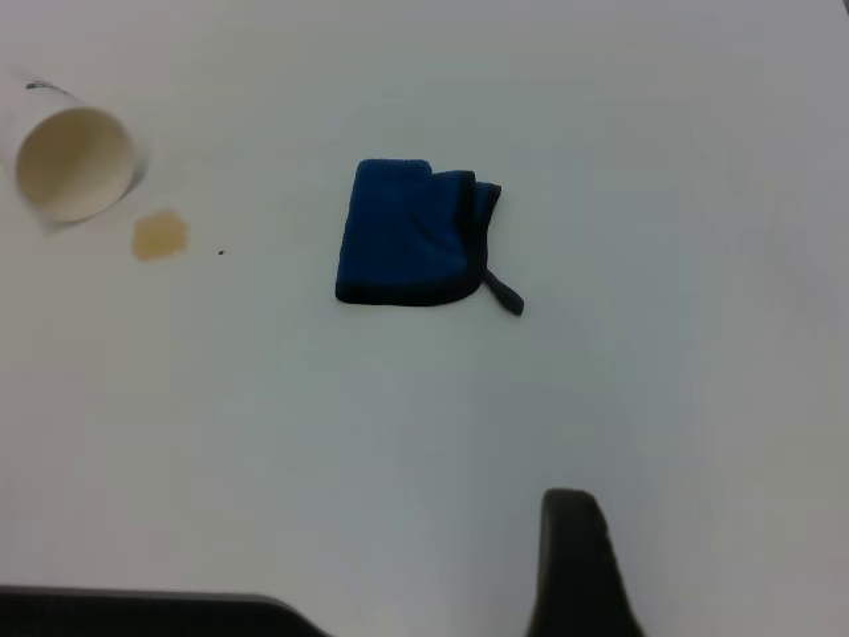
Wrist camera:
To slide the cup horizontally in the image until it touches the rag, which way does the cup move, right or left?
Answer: right
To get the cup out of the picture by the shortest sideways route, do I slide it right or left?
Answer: left
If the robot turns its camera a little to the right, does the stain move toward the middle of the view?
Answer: no
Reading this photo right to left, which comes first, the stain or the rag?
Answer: the rag
